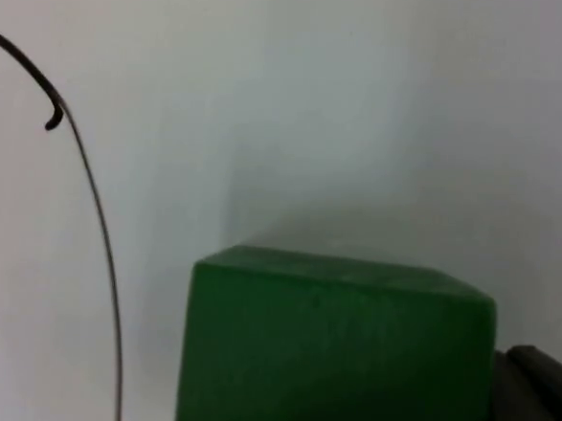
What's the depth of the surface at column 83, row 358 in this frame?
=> around 15.1 centimeters
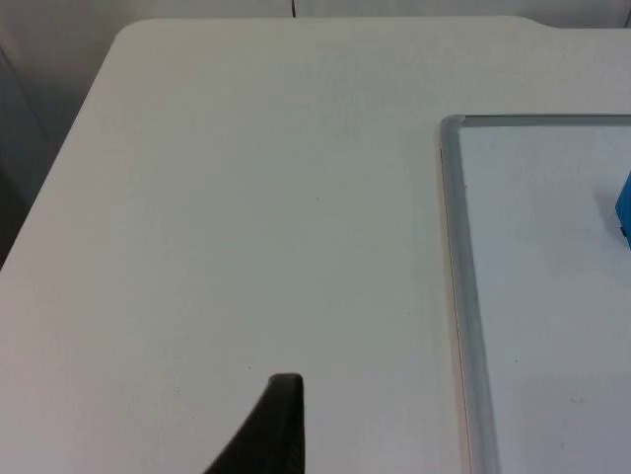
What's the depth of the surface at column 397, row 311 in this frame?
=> around 45.2 centimeters
